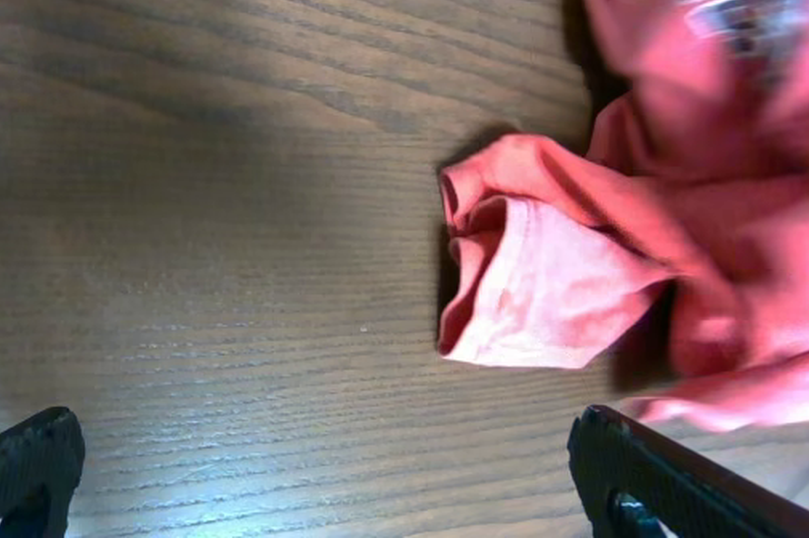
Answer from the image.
Q1. Could you tell me how far to the left or right the red cloth at (694, 204) is from the fingers (mm)? No need to be exact. Format: JSON Count right as positive.
A1. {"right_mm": 167}

Q2. What's the forward offset of the red cloth at (694, 204) from the fingertips along the tool axis (mm)? No need to be exact. Format: JSON
A2. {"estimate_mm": 151}

